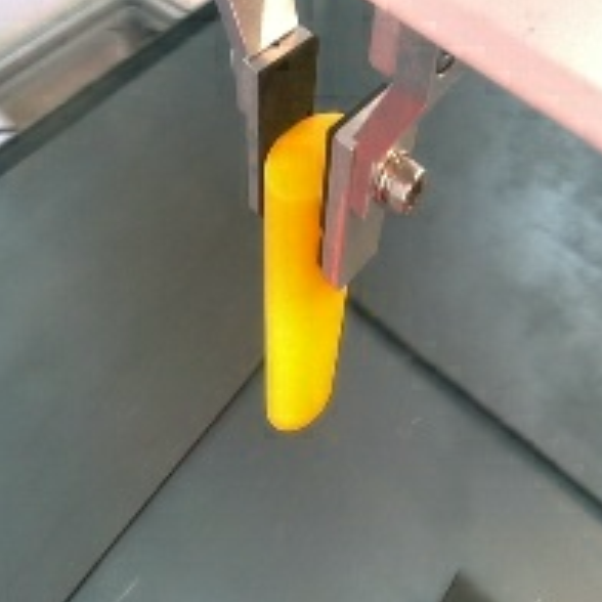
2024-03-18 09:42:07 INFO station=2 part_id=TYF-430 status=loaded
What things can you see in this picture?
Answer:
Gripper jaws, a yellow rod-like piece, a screw, dark panels
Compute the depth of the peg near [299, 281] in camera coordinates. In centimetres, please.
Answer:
Approximately 15.6 cm.
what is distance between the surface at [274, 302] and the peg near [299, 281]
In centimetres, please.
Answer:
Approximately 1.7 cm.
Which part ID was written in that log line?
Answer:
The part ID in the log line is TYF-430.
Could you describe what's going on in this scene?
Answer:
A metal gripper is holding a smooth, rounded object between its two jaws. Below and behind it are dark grey surfaces that meet at a corner, and a bit of something shiny and metallic shows at the upper left.
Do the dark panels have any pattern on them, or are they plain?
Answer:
They are mostly plain, with some soft, cloudy lighter patches.
